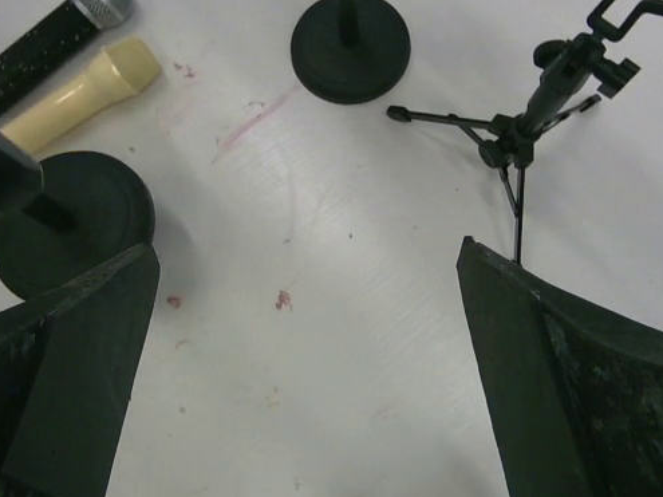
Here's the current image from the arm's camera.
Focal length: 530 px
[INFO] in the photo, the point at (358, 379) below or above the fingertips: below
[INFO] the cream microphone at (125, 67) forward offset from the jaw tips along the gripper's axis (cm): 29
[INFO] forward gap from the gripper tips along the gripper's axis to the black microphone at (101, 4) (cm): 35
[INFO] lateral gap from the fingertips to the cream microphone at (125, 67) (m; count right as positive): -0.17
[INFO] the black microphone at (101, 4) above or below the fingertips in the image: above
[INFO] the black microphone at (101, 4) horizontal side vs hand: left
